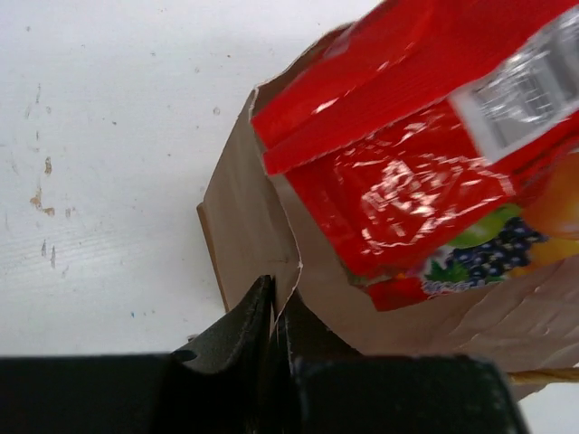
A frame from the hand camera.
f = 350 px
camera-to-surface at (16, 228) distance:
30.2 cm
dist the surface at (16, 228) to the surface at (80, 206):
5.2 cm
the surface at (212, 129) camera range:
36.0 cm
